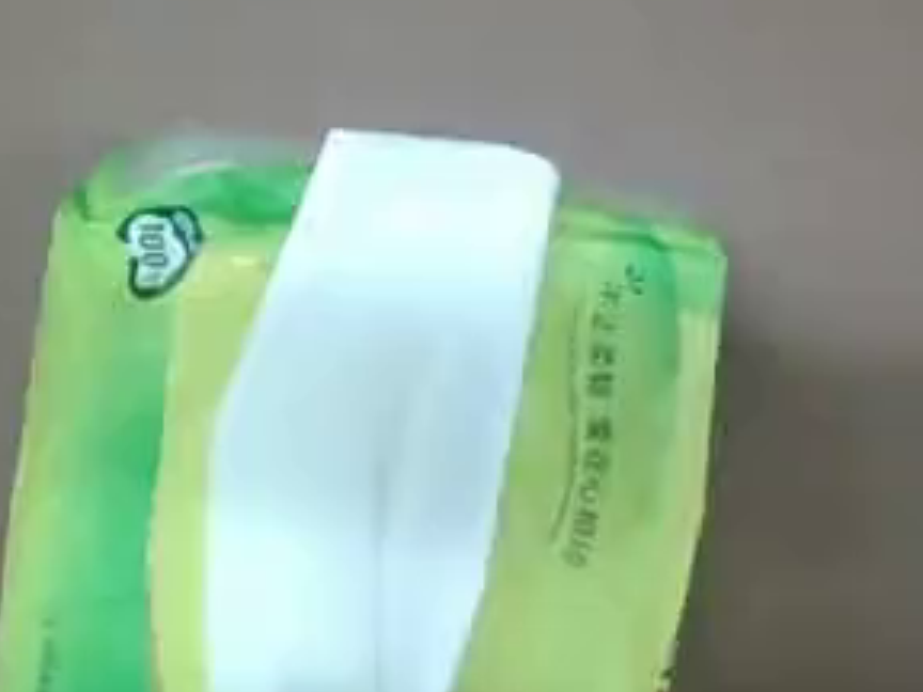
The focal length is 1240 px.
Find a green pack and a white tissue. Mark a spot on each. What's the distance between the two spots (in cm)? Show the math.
Green pack: pixel (104, 546), depth ≈ 18.3 cm
White tissue: pixel (376, 446), depth ≈ 16.6 cm
Gap in the image plane ≈ 4.5 cm
Depth gap = 18.3 - 16.6 = 1.7 cm
Straight-line distance = sqrt(gap in the image plane^2 + depth gap^2) = sqrt(4.5^2 + 1.7^2) = 4.8 cm
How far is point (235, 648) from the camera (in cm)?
17.1
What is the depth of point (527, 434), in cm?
17.6
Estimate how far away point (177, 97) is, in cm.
23.6
